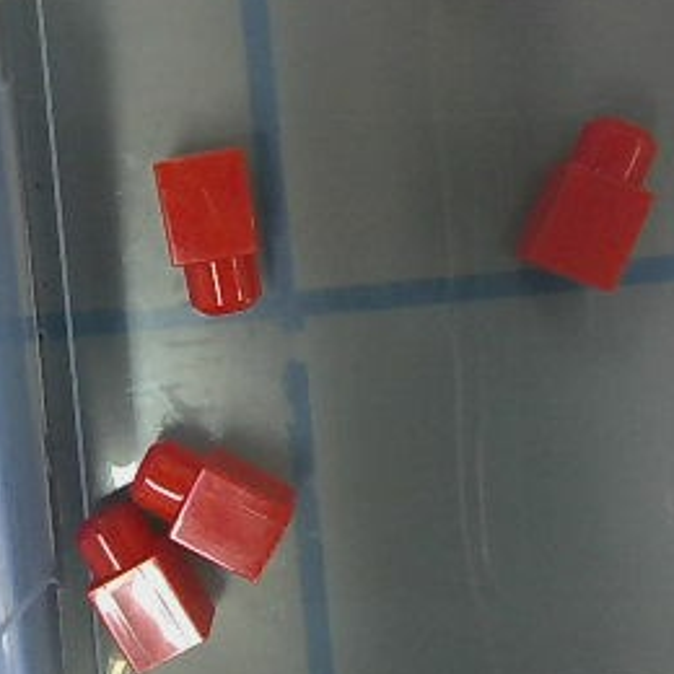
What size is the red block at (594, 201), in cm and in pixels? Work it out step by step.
Real size ≈ 5.7 cm
Edges: (564, 275), (627, 122)
Size in pixels = √((627 - 564)² + (275 - 122)²) = 165 px
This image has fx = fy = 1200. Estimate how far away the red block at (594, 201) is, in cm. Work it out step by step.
Depth = focal length · real size / size in pixels = 1200 · 5.7 / 165 = 41.5 cm
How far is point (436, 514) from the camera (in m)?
0.455
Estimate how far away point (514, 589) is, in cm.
45.7
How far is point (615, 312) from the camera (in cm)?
44.1
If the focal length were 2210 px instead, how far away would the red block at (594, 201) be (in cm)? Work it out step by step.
Depth = focal length · real size / size in pixels = 2210 · 5.7 / 165 = 76.3 cm
